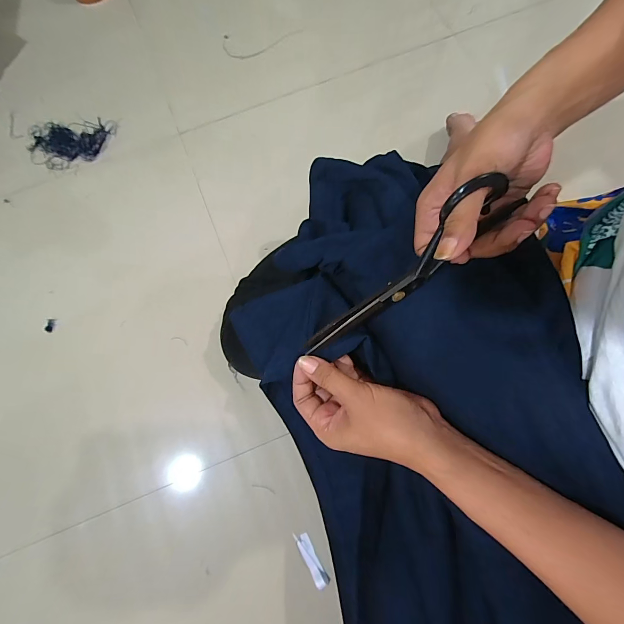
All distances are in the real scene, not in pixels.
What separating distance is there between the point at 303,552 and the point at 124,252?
56.7cm

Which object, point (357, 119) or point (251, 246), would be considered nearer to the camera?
point (251, 246)

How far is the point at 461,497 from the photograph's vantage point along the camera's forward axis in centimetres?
26.6

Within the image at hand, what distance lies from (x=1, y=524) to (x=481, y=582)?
2.129ft

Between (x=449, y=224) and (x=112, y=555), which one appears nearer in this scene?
(x=449, y=224)

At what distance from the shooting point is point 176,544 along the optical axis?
47.5cm

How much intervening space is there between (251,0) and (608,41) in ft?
3.66

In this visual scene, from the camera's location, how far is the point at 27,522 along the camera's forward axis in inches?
19.16

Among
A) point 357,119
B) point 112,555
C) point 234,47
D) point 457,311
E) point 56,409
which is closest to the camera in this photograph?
point 457,311

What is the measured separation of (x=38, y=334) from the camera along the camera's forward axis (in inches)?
21.96

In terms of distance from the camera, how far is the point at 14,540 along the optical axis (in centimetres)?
48.0

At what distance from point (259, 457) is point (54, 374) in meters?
0.36

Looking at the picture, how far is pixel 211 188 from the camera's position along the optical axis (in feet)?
2.01

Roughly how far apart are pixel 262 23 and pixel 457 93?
0.76m

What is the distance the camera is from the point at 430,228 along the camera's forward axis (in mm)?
296

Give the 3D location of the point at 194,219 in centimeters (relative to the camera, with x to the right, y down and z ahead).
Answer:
(-21.2, -16.8, 59.7)

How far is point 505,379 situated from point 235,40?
127.7cm

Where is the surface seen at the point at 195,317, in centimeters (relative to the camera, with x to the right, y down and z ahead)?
(-19.8, 0.9, 56.0)

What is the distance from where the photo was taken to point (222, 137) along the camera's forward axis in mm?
648

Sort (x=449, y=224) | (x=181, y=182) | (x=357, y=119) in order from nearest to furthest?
(x=449, y=224)
(x=181, y=182)
(x=357, y=119)

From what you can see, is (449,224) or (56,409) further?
(56,409)

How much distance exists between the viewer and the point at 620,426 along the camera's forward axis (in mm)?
260

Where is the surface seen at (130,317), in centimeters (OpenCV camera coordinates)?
(-30.5, 0.9, 55.7)
